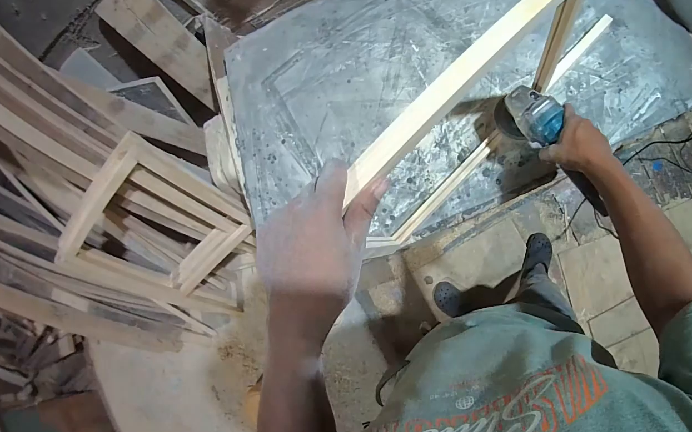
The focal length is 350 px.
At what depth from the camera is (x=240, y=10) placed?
925 millimetres

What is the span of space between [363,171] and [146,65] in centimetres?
93.3

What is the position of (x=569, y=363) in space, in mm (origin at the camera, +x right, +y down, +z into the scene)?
(170, 120, 213)

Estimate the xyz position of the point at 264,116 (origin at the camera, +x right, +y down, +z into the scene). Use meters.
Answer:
(-0.191, -0.221, 0.753)

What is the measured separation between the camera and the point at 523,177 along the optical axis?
1.842 ft

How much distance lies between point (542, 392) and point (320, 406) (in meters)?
0.194

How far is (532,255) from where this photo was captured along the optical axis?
3.731ft

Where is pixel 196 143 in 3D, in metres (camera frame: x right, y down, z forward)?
(-0.475, -0.218, 0.995)

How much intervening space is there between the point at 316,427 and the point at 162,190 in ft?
2.067

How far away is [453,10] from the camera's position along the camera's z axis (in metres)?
0.627

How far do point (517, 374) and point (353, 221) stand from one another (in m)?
0.184

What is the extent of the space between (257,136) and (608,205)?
0.693 meters

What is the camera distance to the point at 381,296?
1.291m

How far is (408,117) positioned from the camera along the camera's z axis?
0.247m

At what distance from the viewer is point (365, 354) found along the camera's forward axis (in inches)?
41.31

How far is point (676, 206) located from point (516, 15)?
1.405 meters

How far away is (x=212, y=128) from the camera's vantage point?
832 mm

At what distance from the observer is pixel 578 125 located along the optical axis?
38.9 cm
